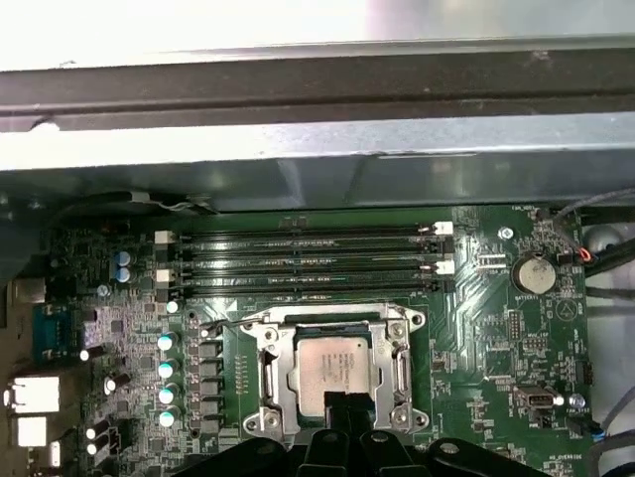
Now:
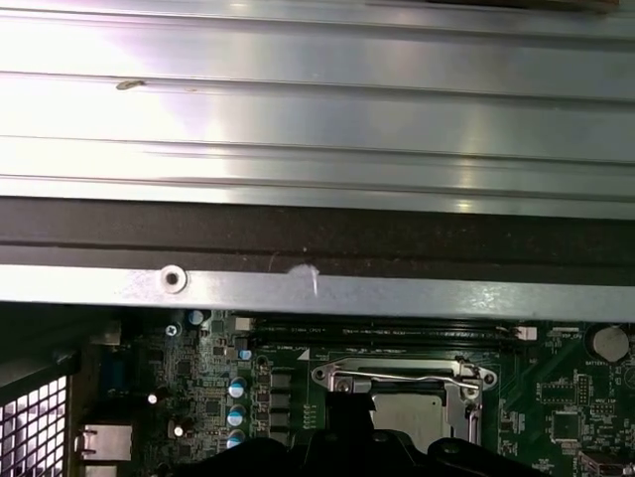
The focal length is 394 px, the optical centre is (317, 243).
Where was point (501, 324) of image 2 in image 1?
[425, 263]
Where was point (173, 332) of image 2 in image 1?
[104, 292]
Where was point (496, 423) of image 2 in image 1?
[428, 364]
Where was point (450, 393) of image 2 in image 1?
[376, 334]
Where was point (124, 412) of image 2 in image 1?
[56, 368]
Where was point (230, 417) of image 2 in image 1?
[161, 370]
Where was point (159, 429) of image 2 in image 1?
[97, 387]
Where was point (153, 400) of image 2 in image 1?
[85, 357]
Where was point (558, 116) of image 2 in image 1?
hidden
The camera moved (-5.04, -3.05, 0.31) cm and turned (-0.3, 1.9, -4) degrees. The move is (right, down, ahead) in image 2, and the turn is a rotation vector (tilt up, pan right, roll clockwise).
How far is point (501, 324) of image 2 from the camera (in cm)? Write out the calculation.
Same point in image 1: (425, 263)
Lens distortion: small
Corrected for the turn = (425, 263) rotated by (0.3, -1.9, 4) degrees = (409, 268)
Parallax in x = 409 - 501 = -92 px
Pixels from centre = 409 - 317 = 92 px
Depth = (focal length * move right - pixels from centre * move ahead) / parallax = (394 * (-5.04) - 92 * 0.31) / (-92) = (-1985.76 - 28.52) / (-92) = -2014.28 / (-92) = 21.9 cm
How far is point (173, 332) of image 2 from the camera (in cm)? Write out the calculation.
Same point in image 1: (104, 292)
Lens distortion: small
Corrected for the turn = (104, 292) rotated by (0.3, -1.9, 4) degrees = (84, 275)
Parallax in x = 84 - 173 = -89 px
Pixels from centre = 84 - 317 = -233 px
Depth = (focal length * move right - pixels from centre * move ahead) / parallax = (394 * (-5.04) - (-233) * 0.31) / (-89) = (-1985.76 - (-72.23)) / (-89) = -1913.53 / (-89) = 21.5 cm
